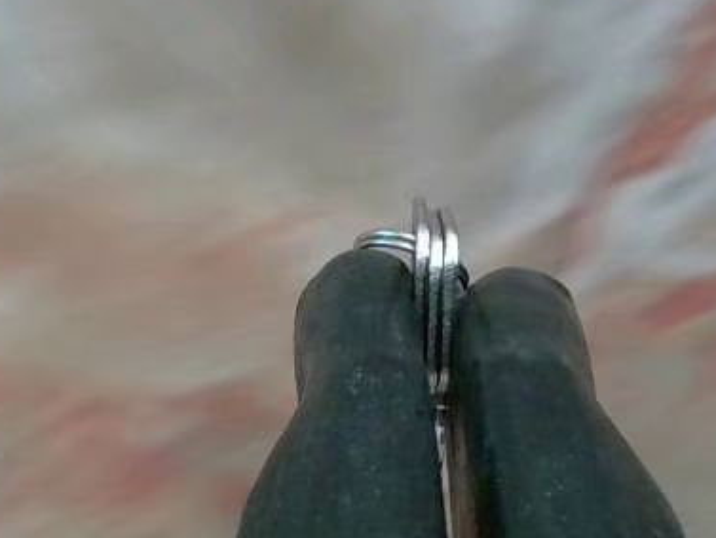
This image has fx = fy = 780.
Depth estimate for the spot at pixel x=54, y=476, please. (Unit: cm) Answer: about 31.5 cm
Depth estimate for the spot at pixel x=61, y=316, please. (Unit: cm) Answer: about 27.2 cm
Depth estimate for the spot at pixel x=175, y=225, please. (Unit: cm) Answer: about 26.1 cm
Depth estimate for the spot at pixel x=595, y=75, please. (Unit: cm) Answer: about 26.3 cm
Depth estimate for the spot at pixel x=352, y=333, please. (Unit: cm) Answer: about 7.9 cm
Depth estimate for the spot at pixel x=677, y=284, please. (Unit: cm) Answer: about 32.8 cm
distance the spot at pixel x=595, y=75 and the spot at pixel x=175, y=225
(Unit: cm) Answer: about 15.3 cm
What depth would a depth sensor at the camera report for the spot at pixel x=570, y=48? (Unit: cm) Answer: about 25.5 cm
